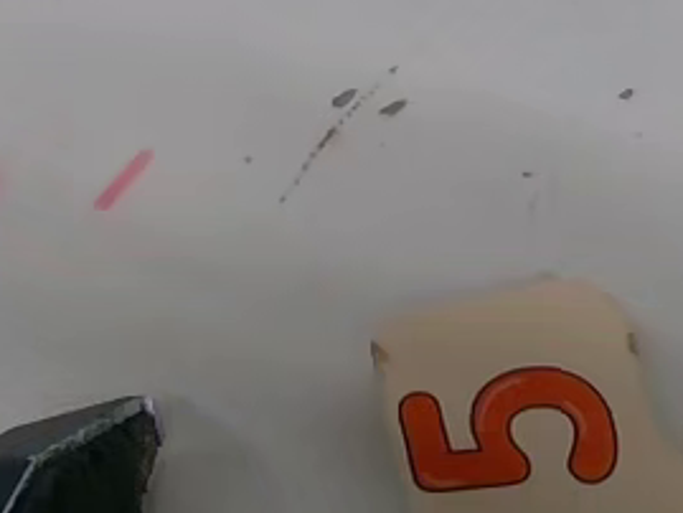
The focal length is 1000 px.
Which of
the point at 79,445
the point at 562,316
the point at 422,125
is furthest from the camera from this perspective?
the point at 422,125

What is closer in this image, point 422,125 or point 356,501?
point 356,501

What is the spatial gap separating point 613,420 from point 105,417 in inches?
1.96

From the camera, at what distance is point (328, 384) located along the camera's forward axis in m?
0.104

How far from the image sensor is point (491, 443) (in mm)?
96

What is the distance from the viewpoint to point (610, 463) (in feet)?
0.307

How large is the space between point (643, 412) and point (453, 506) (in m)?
0.022

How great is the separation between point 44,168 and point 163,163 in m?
0.016

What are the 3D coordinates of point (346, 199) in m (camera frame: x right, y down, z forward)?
(0.001, -0.007, 0.122)

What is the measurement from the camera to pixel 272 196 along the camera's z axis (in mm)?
124

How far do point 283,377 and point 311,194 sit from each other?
0.028 meters

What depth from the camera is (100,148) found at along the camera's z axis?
13.2cm

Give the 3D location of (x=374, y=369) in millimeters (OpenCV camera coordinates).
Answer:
(3, 12, 105)

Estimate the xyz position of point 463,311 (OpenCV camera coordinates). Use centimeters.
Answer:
(1.3, 0.6, 10.8)

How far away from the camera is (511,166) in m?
0.124

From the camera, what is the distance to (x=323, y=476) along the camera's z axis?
9.7cm

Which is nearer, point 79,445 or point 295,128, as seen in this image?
point 79,445

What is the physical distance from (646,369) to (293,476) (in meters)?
0.039

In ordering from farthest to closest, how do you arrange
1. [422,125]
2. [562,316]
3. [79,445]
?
1. [422,125]
2. [562,316]
3. [79,445]

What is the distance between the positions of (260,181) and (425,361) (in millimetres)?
36

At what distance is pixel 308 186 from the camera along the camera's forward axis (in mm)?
125

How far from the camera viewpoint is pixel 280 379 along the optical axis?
0.345ft

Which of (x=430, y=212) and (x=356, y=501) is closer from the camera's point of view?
(x=356, y=501)
